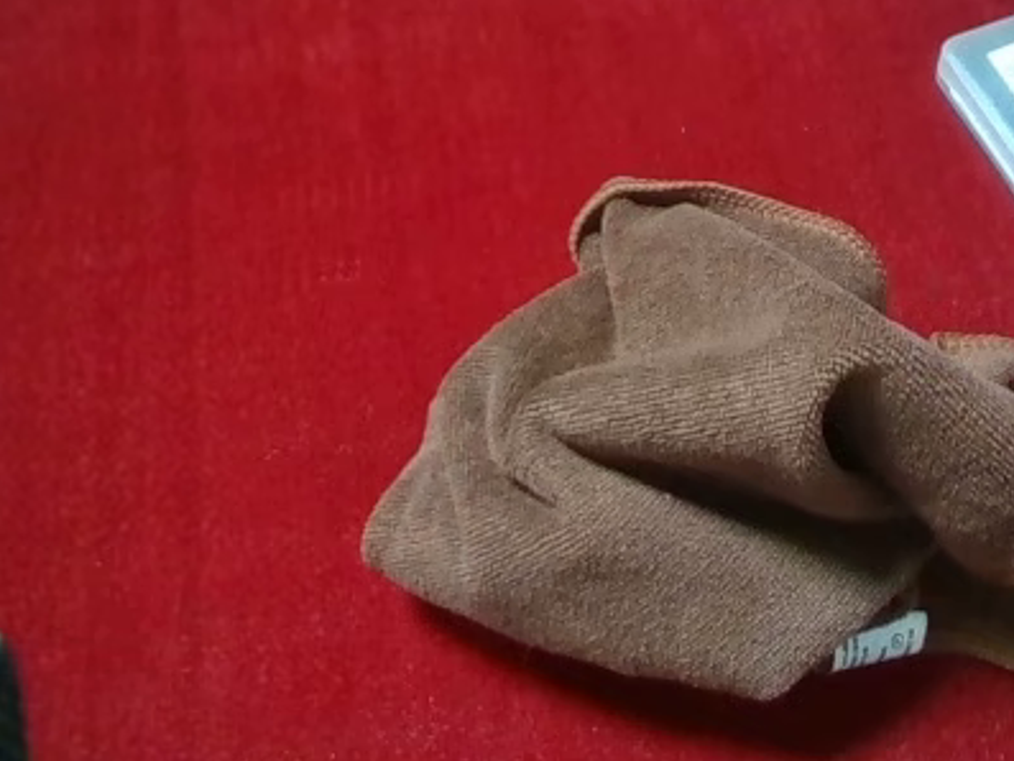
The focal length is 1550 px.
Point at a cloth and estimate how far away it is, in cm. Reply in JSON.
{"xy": [752, 471], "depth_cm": 31.0}
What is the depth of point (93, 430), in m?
0.42
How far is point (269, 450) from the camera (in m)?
0.41
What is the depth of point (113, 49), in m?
0.49
